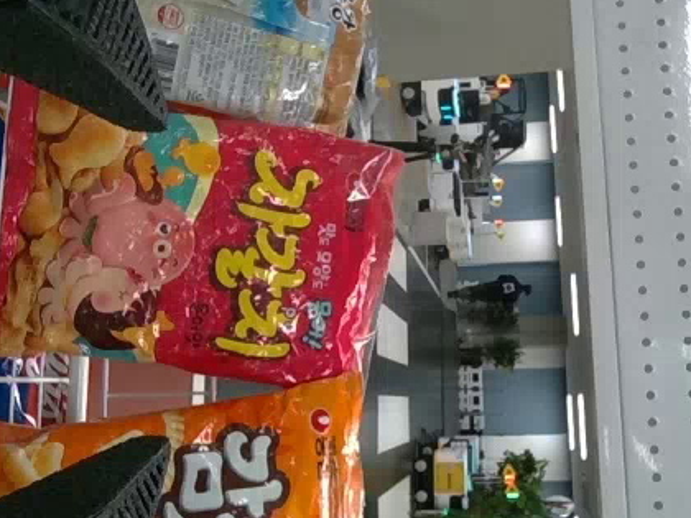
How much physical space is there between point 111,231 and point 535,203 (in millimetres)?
7920

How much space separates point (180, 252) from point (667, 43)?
0.336 meters

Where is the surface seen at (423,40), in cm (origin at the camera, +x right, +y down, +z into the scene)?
(27.4, -75.9, 225.4)

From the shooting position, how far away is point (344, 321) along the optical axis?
1.361 feet

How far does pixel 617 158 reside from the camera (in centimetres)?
40.0

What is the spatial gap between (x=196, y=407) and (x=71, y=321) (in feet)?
0.283

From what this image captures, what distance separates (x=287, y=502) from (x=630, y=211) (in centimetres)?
27.1

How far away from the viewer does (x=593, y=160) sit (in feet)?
1.326

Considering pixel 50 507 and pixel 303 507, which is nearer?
pixel 50 507

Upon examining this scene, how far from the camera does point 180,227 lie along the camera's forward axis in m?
0.400

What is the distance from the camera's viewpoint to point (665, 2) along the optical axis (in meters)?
0.411

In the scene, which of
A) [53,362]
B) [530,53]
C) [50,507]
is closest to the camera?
[50,507]

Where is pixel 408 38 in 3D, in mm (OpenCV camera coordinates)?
(223, -763, 2256)

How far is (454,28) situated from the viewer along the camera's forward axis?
2178 millimetres

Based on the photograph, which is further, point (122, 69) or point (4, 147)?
point (4, 147)

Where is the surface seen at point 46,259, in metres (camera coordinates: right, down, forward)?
(-0.171, 0.000, 0.396)

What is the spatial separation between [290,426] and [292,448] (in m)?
0.012

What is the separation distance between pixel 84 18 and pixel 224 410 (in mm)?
290

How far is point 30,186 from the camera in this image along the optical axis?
0.409m

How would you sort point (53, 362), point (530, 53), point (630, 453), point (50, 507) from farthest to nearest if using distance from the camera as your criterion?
point (530, 53), point (53, 362), point (630, 453), point (50, 507)

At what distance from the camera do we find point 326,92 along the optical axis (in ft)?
1.504

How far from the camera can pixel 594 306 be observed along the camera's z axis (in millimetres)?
388

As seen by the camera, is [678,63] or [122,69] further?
[678,63]
